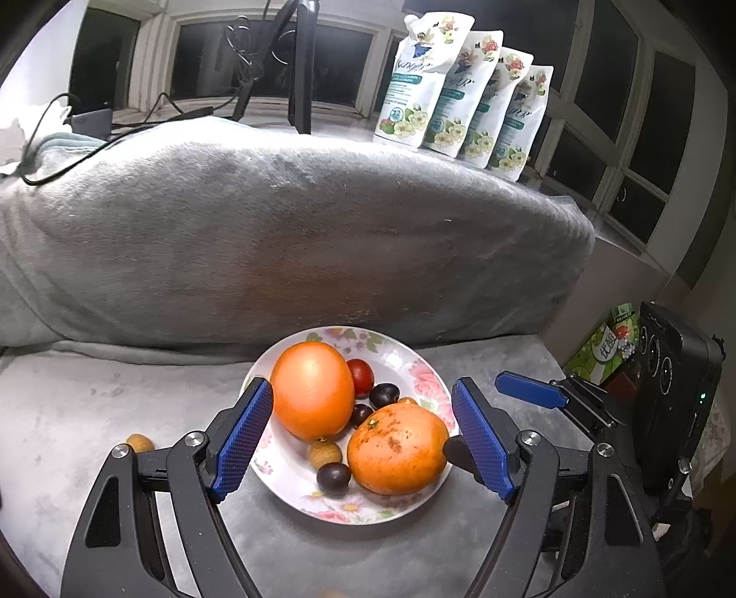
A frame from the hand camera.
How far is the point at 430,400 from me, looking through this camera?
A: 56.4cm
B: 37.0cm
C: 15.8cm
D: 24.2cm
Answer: D: 24.2cm
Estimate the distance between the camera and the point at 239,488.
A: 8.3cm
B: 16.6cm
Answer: B: 16.6cm
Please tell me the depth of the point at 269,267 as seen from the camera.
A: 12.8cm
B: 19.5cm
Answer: B: 19.5cm
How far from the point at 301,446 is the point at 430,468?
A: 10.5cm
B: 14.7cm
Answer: A: 10.5cm
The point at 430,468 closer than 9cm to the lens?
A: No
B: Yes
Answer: A: No
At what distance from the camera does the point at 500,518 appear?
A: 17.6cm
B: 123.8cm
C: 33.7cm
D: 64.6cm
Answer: A: 17.6cm
